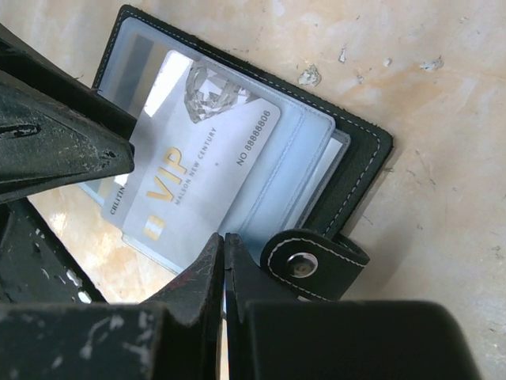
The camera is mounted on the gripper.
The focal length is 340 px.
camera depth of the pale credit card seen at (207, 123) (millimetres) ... 141
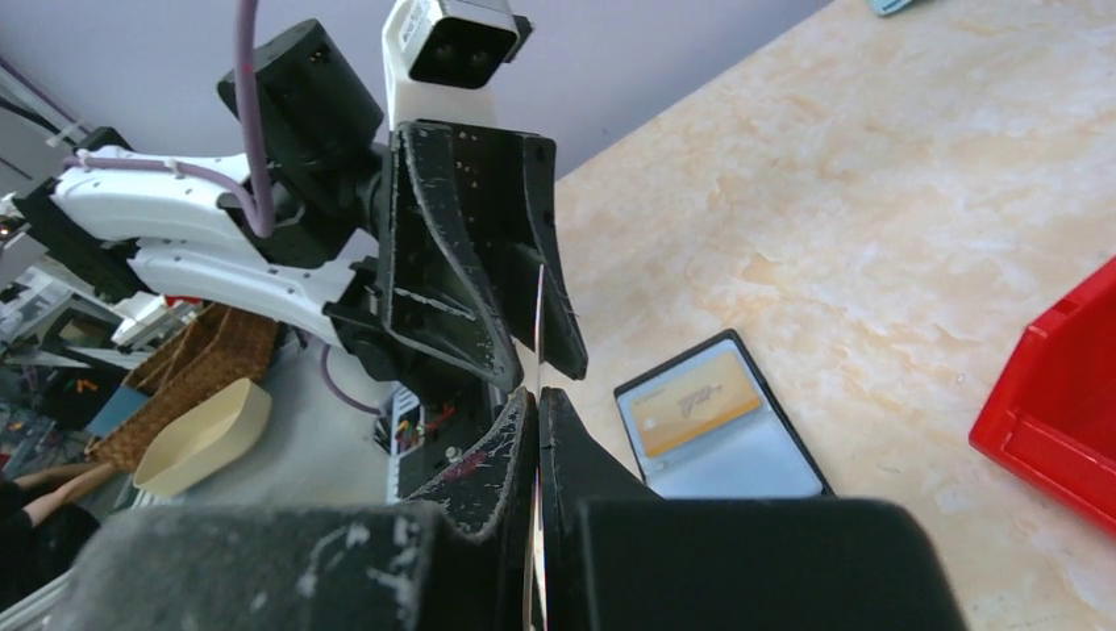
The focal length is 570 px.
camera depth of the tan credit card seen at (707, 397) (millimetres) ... 396
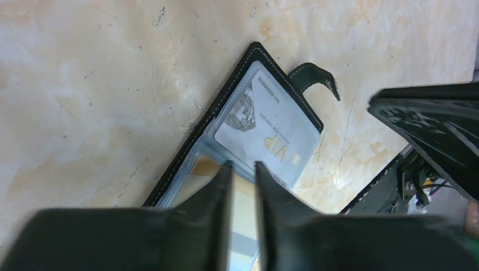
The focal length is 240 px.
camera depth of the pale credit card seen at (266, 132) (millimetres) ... 170
